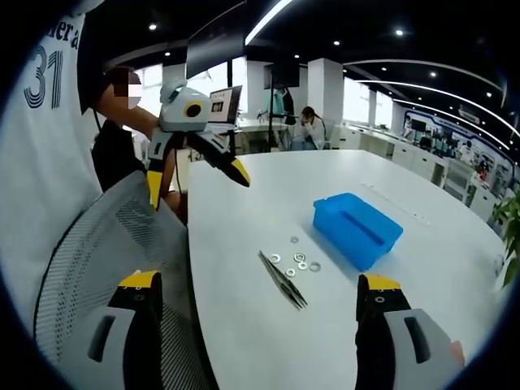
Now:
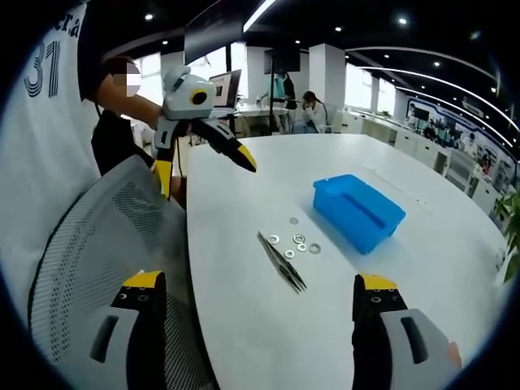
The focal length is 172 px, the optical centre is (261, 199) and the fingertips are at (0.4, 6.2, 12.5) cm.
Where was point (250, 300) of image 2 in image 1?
[253, 316]
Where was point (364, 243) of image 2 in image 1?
[362, 260]
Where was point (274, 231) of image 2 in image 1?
[275, 251]
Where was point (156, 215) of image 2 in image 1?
[157, 230]
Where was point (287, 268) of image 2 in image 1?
[288, 286]
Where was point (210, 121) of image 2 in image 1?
[205, 134]
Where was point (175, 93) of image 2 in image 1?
[170, 104]
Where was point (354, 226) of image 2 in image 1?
[353, 244]
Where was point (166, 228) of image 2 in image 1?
[167, 243]
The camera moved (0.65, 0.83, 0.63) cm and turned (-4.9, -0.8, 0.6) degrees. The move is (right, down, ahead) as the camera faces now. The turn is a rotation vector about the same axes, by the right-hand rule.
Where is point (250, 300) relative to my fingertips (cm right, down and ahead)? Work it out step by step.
Match in image 1: (253, 316)
Lens distortion: too large to triangulate
Estimated depth: about 18.9 cm
Right of the camera: about -1.4 cm
Down from the camera: about 12.7 cm
Offset = (right, down, depth) - fingertips = (-1.4, 12.7, 18.9) - (0.4, 6.2, 12.5) = (-1.8, 6.5, 6.4) cm
Would the fingertips close on that exact spot? no
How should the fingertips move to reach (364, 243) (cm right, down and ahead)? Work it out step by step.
Match in image 1: (362, 260)
Lens distortion: too large to triangulate
Estimated depth: about 23.2 cm
Right of the camera: about 16.3 cm
Down from the camera: about 7.0 cm
Offset = (right, down, depth) - fingertips = (16.3, 7.0, 23.2) - (0.4, 6.2, 12.5) = (15.9, 0.8, 10.7) cm
Would the fingertips close on that exact spot? no
